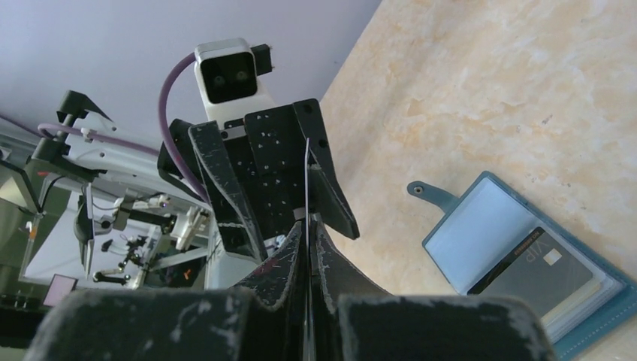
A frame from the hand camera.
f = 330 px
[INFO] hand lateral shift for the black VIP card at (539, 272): Right 6.7 in.
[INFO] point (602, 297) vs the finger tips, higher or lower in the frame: Lower.
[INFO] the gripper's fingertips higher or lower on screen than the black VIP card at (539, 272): Higher.
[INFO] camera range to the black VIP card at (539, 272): 9.5 in.
